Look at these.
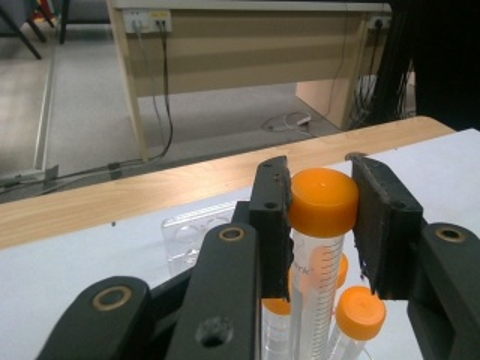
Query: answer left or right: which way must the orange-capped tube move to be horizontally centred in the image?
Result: left
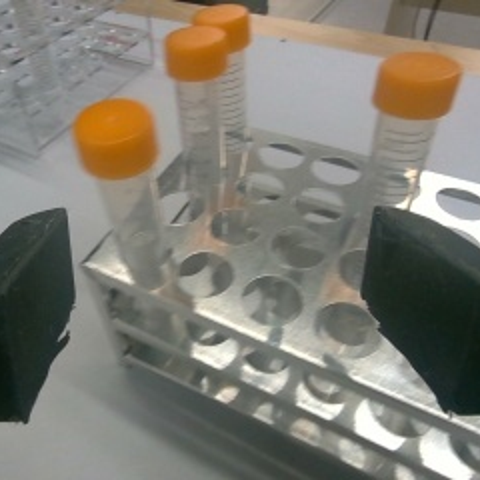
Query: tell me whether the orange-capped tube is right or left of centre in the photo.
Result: left
